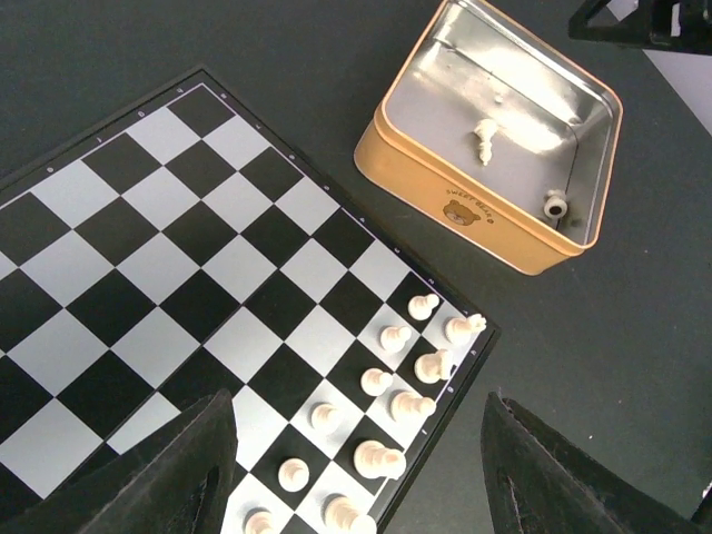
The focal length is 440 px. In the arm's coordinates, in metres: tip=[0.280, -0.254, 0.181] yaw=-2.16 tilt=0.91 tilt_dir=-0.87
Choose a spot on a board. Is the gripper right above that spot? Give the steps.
Board: pixel (184, 261)
Spot straight below the gripper: (266, 443)
Gap right in the picture ≈ -0.056 m
Gap up in the picture ≈ 0.096 m
Picture right, in the arm's axes = (cos(yaw), sin(yaw)) = (cos(-2.16), sin(-2.16)) = (-0.556, -0.831)
Picture up, in the arm's axes = (-sin(yaw), cos(yaw)) = (0.831, -0.556)
Move = gap right × picture right + gap up × picture up = -0.056 × (-0.556, -0.831) + 0.096 × (0.831, -0.556) = (0.111, -0.007) m
Goal = tip + move = (0.280, -0.254) + (0.111, -0.007) = (0.391, -0.261) m
Distance to move = √(0.111² + (-0.007)²) = 0.111 m
Lined up (within 0.02 m)? 0.111 ≥ 0.02, so no
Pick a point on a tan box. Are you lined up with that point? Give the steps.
Tan box: pixel (475, 67)
Spot straight below the gripper: (266, 443)
Gap right in the picture ≈ 0.168 m
Gap up in the picture ≈ 0.337 m
Picture right, in the arm's axes = (cos(yaw), sin(yaw)) = (cos(-2.16), sin(-2.16)) = (-0.556, -0.831)
Picture up, in the arm's axes = (-sin(yaw), cos(yaw)) = (0.831, -0.556)
Move = gap right × picture right + gap up × picture up = 0.168 × (-0.556, -0.831) + 0.337 × (0.831, -0.556) = (0.187, -0.327) m
Goal = tip + move = (0.280, -0.254) + (0.187, -0.327) = (0.467, -0.581) m
Distance to move = √(0.187² + (-0.327)²) = 0.377 m
Lined up (within 0.02 m)? 0.377 ≥ 0.02, so no
